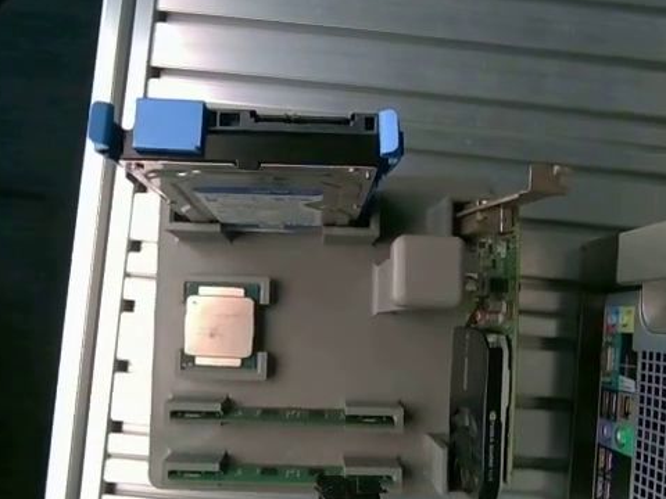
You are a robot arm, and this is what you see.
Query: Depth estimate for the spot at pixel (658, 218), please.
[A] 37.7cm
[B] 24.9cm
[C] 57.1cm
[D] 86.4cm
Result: A
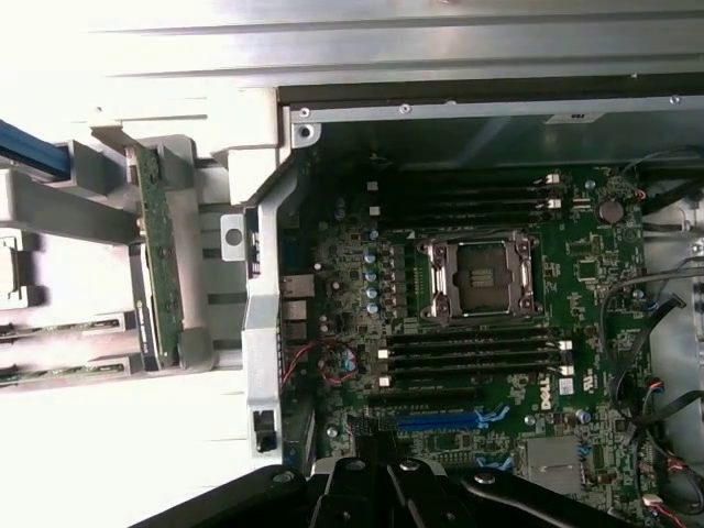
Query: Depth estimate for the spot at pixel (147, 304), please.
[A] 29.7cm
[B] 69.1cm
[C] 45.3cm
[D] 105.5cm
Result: A
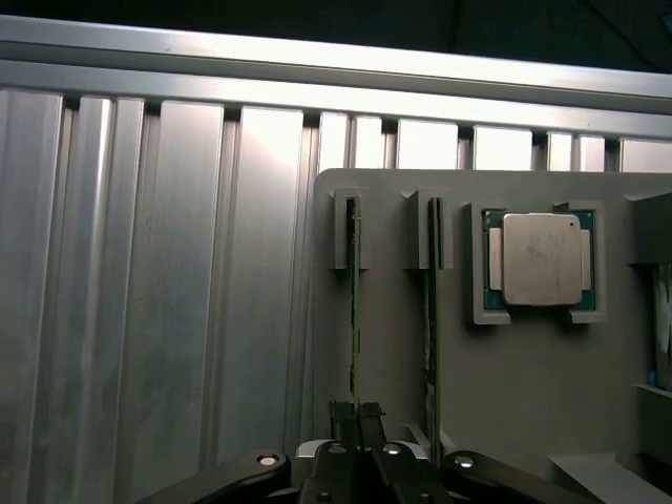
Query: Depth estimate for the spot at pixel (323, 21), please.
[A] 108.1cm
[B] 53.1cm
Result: A
